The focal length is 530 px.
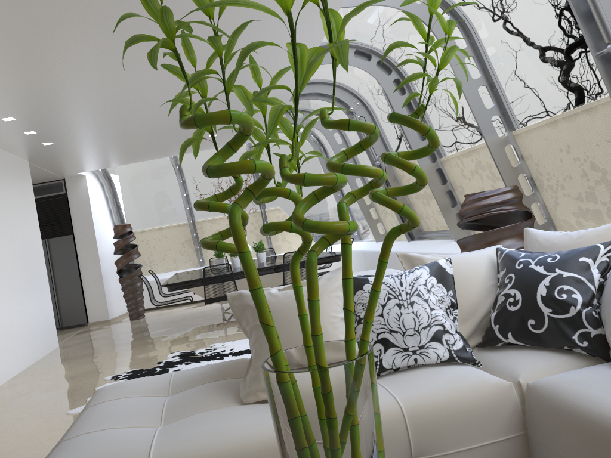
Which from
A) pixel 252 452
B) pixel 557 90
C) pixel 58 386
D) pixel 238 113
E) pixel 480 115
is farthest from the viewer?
pixel 58 386

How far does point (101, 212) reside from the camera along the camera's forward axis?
1069 cm

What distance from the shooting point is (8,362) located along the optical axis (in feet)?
20.4

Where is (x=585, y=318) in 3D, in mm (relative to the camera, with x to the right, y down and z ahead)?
(1130, 360, 2134)

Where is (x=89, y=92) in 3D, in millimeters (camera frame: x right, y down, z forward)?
(-2200, -1393, 5383)

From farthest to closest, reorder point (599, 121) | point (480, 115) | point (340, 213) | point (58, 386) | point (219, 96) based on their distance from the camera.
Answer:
point (219, 96) > point (58, 386) > point (480, 115) > point (599, 121) > point (340, 213)

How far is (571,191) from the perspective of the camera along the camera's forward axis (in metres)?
4.47

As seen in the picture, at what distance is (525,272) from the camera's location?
2372 mm

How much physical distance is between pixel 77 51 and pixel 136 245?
20.6 ft

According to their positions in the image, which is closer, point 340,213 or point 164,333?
point 340,213

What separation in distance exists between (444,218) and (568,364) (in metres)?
4.38

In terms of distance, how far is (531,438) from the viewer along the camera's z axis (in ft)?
6.54

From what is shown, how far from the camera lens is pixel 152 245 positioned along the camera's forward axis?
11.5m

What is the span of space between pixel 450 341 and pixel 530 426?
1.45 ft

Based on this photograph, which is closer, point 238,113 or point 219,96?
point 238,113

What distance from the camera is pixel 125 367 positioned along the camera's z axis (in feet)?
18.9

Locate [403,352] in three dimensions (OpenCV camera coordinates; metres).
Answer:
(0.42, 0.53, 2.28)

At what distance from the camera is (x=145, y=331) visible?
26.9ft

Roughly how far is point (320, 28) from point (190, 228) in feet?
23.4

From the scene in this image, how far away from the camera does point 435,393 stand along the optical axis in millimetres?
2015

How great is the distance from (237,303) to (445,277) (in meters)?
1.00

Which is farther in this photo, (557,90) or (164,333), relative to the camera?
(164,333)

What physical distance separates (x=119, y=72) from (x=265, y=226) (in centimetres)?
452
